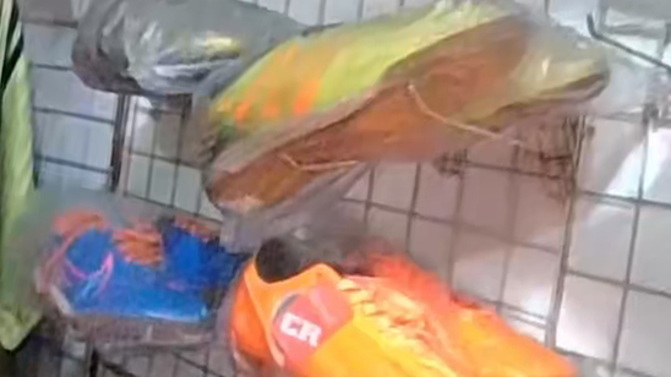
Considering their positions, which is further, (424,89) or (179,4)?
(179,4)

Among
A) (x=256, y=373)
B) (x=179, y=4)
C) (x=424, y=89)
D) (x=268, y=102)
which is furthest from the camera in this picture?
(x=179, y=4)

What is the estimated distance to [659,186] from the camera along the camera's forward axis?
648mm

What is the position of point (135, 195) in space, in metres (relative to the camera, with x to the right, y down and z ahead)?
(-0.235, 0.008, 1.116)

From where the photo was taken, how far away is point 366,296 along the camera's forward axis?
65.5cm

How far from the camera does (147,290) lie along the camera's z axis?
0.792 metres

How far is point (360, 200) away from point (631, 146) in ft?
0.859

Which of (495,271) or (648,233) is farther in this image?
(495,271)

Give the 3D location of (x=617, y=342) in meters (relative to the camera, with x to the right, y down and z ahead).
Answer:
(0.201, 0.109, 0.665)

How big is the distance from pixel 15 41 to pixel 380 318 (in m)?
0.547

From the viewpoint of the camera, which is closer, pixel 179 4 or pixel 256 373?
pixel 256 373

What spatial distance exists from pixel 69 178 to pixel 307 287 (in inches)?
26.43

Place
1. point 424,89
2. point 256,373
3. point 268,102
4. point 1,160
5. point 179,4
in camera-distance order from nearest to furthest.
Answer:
point 424,89 → point 268,102 → point 256,373 → point 179,4 → point 1,160

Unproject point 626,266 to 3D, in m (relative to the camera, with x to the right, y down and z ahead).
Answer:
(0.206, 0.055, 0.663)

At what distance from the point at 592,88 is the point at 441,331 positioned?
19.0cm

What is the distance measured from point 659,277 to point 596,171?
88 mm

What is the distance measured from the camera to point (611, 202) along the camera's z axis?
672 mm

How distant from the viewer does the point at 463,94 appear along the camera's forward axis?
58.6cm

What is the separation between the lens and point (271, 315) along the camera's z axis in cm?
67.1

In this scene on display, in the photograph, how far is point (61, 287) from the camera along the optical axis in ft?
2.815

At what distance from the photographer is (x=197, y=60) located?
2.402 ft

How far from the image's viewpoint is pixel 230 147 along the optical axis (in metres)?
0.646

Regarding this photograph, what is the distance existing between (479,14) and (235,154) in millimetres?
213
